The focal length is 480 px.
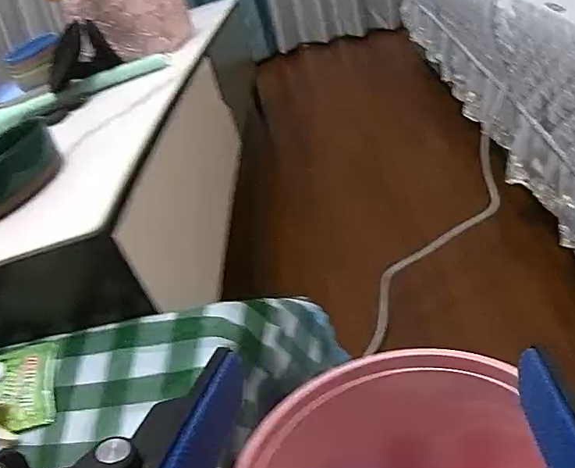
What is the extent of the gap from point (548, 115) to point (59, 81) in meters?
0.784

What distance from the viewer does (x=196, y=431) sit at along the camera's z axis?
95mm

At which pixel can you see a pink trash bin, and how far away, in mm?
(295,450), 348 mm

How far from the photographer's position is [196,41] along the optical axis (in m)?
0.855

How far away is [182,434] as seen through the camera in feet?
0.303

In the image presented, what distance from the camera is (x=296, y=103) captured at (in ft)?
5.218

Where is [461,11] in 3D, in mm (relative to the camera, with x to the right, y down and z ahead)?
(348, -472, 882)

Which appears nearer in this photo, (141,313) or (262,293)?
(141,313)

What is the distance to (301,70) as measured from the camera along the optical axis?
1.874 metres

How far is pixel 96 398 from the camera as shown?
1.169 ft

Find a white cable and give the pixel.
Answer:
(436, 244)

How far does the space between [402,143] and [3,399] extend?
1.058m

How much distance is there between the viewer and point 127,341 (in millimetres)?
396

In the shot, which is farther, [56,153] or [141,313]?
[56,153]

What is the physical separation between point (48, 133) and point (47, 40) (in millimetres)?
480

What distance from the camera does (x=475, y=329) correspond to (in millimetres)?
681

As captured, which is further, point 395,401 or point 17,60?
point 17,60

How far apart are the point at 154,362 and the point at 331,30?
6.563ft

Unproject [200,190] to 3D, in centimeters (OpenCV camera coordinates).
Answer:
(-12.1, -6.0, 65.4)
